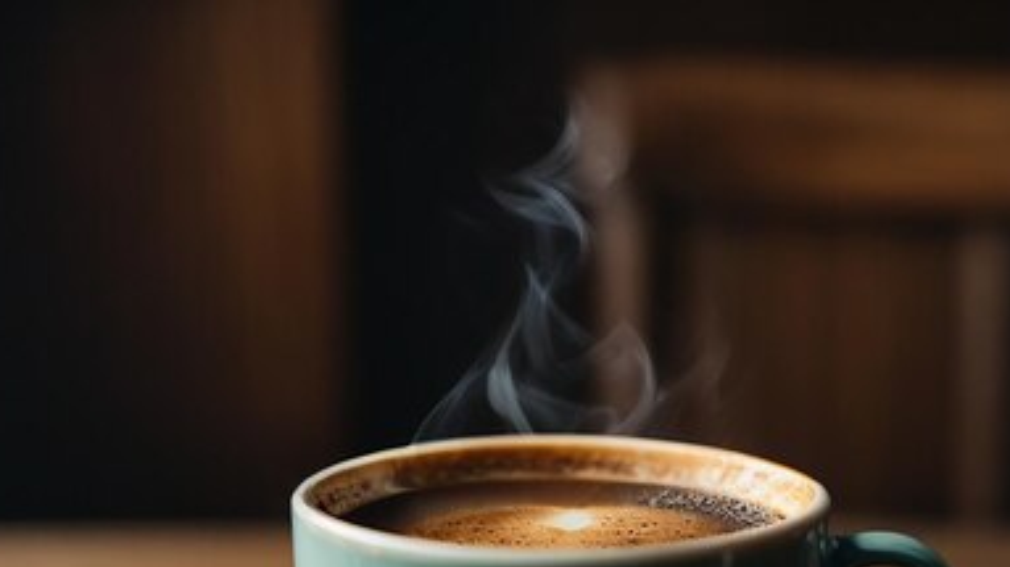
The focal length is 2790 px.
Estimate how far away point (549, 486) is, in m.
0.590
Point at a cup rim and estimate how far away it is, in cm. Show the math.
Pixel: (555, 555)
Opposite edges: (291, 507), (829, 507)
Size in the image = 829 - 291 = 538 px
Physical size ≈ 10.0 cm
Distance from the camera = focal length · physical size / size in the image = 2790 · 10.0 / 538 = 51.9 cm
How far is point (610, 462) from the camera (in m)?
0.595
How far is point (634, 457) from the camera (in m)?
0.596
